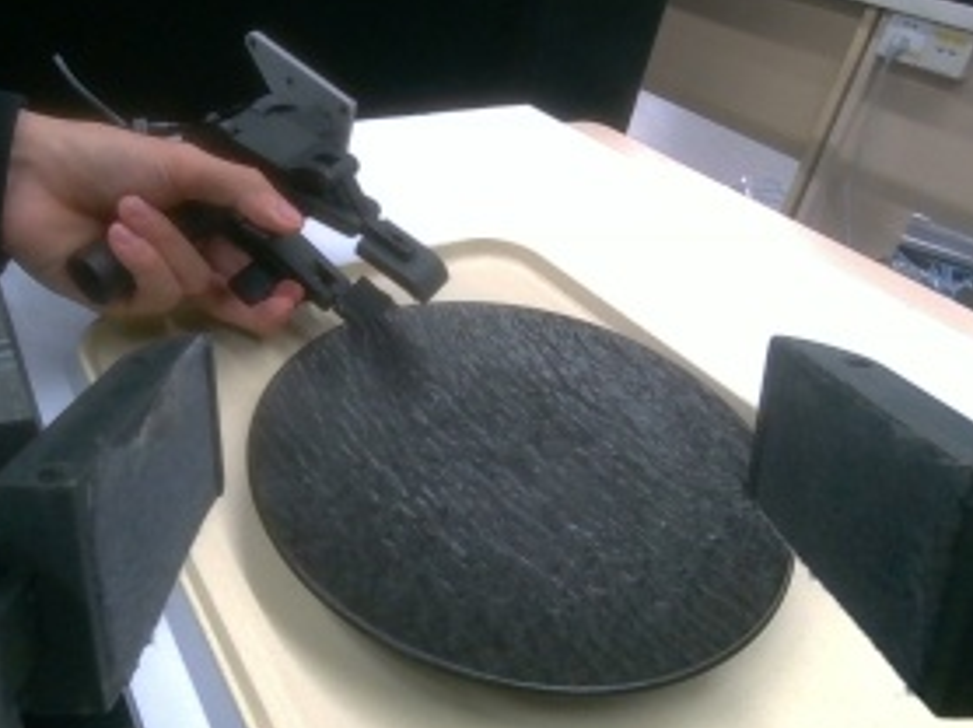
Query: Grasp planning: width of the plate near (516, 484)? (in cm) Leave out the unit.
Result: 20.0
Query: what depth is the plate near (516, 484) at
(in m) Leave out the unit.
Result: 0.292
